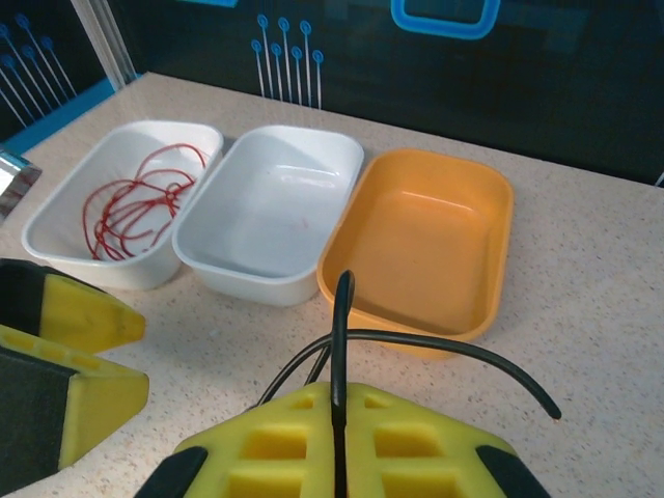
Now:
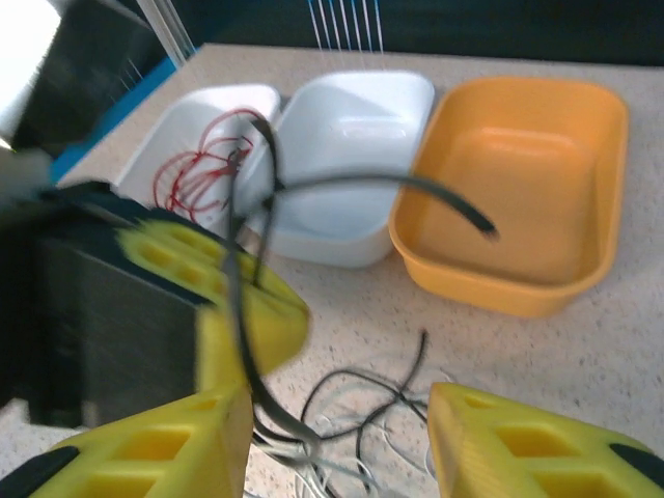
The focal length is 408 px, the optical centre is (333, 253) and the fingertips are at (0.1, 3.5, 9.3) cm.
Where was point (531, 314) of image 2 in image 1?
[432, 357]
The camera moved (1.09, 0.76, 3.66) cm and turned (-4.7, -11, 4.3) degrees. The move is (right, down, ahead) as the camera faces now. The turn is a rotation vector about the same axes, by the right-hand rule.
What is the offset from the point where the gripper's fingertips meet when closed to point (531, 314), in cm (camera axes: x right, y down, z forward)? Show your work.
In image 1: (432, 357)
Lens distortion: small
Corrected for the turn = (432, 357) rotated by (4.7, 11, -4.3) degrees = (524, 317)
Parallax in x = 524 − 531 = -7 px, too small to triangulate
Depth by eye ≈ 31.2 cm
Right of the camera ≈ 15.3 cm
Down from the camera ≈ 4.8 cm
Offset = (right, down, depth) − fingertips = (15.3, 4.8, 31.2) − (0.1, 3.5, 9.3) = (15.2, 1.3, 21.9) cm
Would closing now pinch that exact spot? no
